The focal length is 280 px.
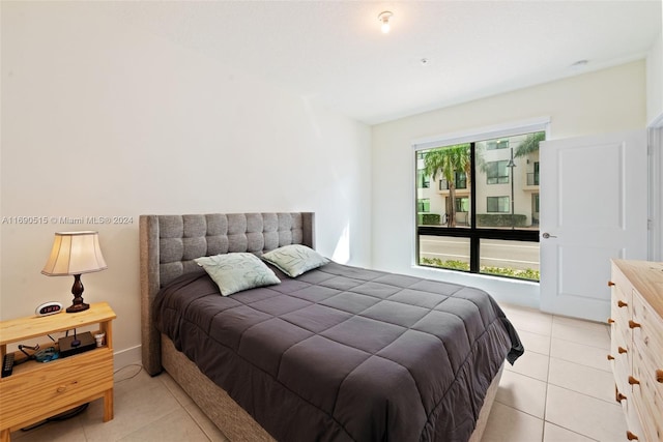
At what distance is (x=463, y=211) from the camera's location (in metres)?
4.17

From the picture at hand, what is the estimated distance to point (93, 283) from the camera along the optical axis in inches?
83.4

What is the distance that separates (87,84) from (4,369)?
1.88 meters

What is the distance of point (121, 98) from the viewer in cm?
225

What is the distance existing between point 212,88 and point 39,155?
1.46 meters

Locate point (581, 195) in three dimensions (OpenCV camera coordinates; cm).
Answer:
(270, -28, 308)

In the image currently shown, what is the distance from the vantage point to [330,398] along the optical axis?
103 centimetres

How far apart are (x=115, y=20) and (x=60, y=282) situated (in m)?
2.01

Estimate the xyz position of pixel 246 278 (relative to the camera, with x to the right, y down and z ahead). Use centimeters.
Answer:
(-67, 45, 223)

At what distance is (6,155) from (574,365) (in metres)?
4.29

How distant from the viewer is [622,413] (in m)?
1.72

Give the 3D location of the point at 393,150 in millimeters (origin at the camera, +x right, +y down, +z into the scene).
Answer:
(1012, -1156, 4676)

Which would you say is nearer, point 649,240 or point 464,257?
point 649,240

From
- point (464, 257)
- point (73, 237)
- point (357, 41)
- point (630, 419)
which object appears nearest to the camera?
point (630, 419)

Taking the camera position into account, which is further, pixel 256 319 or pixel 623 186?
pixel 623 186

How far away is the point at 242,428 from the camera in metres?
1.41

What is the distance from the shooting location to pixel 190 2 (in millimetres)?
2057

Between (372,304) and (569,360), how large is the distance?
1.85m

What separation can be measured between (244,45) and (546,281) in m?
4.03

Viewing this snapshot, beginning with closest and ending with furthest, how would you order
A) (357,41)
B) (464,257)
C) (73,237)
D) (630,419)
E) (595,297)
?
(630,419)
(73,237)
(357,41)
(595,297)
(464,257)

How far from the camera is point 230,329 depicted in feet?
5.10

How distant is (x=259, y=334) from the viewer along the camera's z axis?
143 cm
